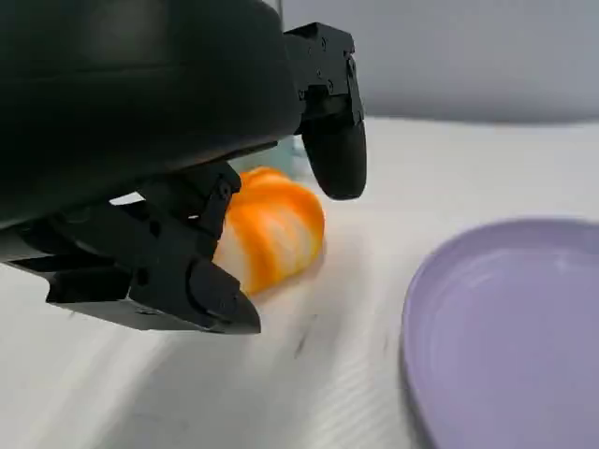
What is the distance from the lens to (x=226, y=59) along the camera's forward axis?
0.233 ft

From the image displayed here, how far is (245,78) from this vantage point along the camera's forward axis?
0.245 feet

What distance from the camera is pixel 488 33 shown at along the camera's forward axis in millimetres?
374

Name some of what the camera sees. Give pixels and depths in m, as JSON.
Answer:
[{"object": "bread", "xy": [272, 229], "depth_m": 0.212}]

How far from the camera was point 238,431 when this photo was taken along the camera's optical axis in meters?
0.164

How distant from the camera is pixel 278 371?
0.614 ft

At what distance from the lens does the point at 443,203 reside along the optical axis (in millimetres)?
301

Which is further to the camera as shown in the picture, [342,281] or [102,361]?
[342,281]

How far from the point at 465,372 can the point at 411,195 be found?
0.539ft

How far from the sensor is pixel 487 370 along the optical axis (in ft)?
0.591

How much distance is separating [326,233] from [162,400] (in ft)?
0.500

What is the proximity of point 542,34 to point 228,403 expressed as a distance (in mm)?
434

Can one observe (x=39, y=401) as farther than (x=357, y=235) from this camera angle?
No

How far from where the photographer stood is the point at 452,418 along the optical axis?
162mm

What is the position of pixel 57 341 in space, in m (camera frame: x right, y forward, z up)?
(-0.139, 0.205, -0.066)

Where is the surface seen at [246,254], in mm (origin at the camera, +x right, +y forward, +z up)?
(-32, 205, -16)

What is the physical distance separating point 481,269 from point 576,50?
0.296 m
